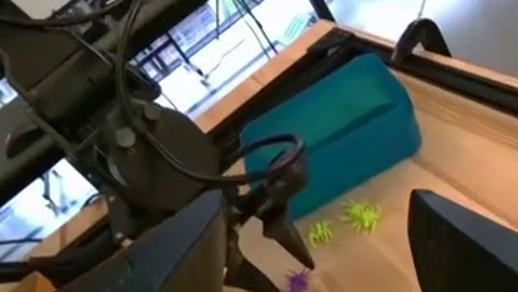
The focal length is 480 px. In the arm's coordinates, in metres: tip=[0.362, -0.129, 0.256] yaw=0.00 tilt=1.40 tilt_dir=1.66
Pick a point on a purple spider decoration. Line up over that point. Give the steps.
Purple spider decoration: at (296, 277)
Going straight down, the gripper lands: below the picture
Error right in the picture: about -0.140 m
Error up in the picture: about 0.231 m
Picture right, in the arm's axes = (cos(yaw), sin(yaw)) = (cos(0.00), sin(0.00)) = (1.000, 0.000)
Picture up, in the arm's axes = (-sin(yaw), cos(yaw)) = (0.000, 1.000)
Move = error right * picture right + error up * picture up = -0.140 * (1.000, 0.000) + 0.231 * (0.000, 1.000) = (-0.140, 0.231) m
New position = tip + move = (0.362, -0.129) + (-0.140, 0.231) = (0.222, 0.102) m
Length of the move = sqrt((-0.140)^2 + 0.231^2) = 0.270 m
Lined up already (within 0.02 m)? 0.270 >= 0.02, so no
